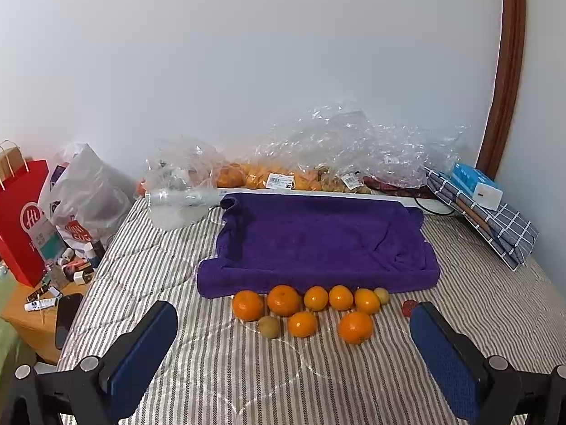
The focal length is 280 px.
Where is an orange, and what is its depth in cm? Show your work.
Location: (285, 302)
Edge pixels: (270, 309), (297, 292)
Size in pixels = √((297 - 270)² + (309 - 292)²) = 32 px
Physical size ≈ 4.1 cm
Depth = focal length · physical size / size in pixels = 280 · 4.1 / 32 = 35.9 cm
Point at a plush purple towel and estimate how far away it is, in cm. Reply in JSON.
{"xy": [297, 241], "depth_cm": 47.2}
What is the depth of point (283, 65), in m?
0.558
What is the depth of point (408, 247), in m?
0.469
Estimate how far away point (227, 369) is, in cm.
28.0
